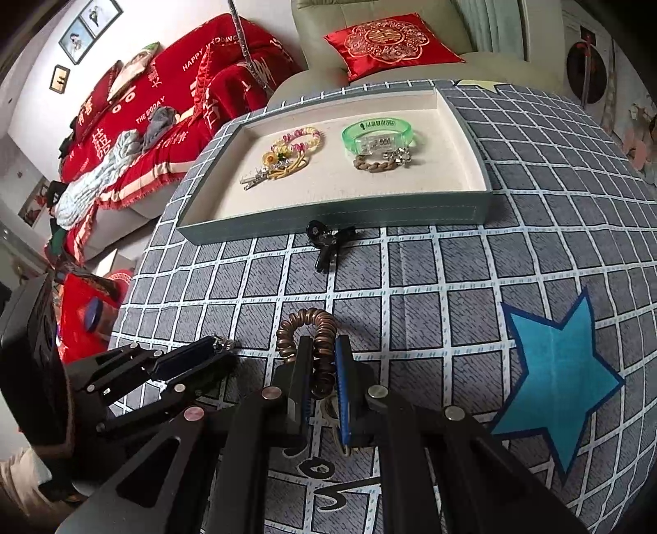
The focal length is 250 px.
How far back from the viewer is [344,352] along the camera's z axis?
0.334 feet

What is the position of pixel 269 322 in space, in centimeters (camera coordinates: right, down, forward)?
(-3.9, 3.1, 18.6)

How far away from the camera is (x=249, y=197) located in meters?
0.264

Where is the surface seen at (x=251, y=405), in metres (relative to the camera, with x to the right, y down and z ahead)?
(-0.021, 0.038, 0.069)

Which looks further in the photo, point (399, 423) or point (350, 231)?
point (350, 231)

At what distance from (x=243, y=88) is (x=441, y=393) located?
0.984 metres

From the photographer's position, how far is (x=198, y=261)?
0.249m

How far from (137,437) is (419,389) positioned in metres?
0.165

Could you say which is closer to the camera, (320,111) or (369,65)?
(320,111)

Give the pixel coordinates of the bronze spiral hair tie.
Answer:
(313,328)

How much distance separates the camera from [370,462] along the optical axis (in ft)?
0.390

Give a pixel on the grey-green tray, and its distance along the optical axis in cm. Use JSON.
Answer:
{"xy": [337, 216], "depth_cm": 18.6}

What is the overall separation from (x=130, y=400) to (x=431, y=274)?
323 mm

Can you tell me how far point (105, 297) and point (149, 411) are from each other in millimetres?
748

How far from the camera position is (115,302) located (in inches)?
23.57

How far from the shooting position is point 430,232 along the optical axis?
6.99 inches

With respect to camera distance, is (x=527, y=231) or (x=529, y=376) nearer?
(x=529, y=376)

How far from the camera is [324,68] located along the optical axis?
0.702m

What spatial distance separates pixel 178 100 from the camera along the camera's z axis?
1.070 m
